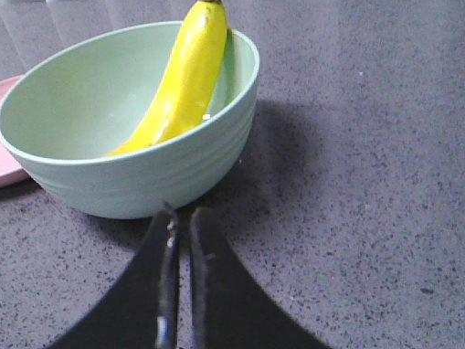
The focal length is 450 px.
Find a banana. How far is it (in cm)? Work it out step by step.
Position in the image: (177, 109)
Opposite edges: (163, 75), (209, 101)
Size in the image = sqrt((209 - 163)^2 + (101 - 75)^2) = 53 px
Actual size ≈ 4.4 cm
Distance = focal length * actual size / size in the image = 450 * 4.4 / 53 = 37.4 cm
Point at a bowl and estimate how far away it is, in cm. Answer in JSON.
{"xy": [78, 104], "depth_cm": 41.3}
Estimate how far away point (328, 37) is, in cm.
53.7
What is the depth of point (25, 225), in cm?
36.6
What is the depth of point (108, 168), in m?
0.258
